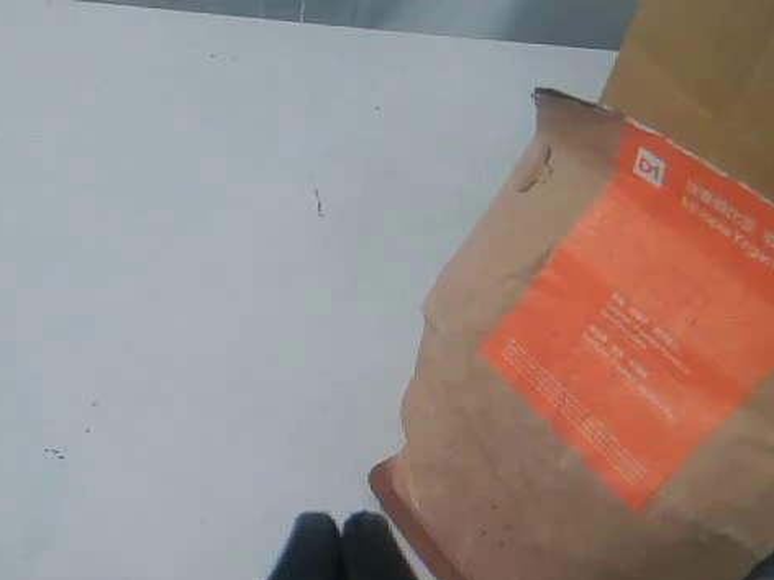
How wide must the gripper open to fit around the orange label? I need it in cm.
6.8
So how far is the brown paper bag at column 632, row 413 from the orange label at column 686, row 285? I need it in cm.
3.8
Give me the range from the camera to the brown paper bag at column 632, row 413. I need it in cm.
22.8
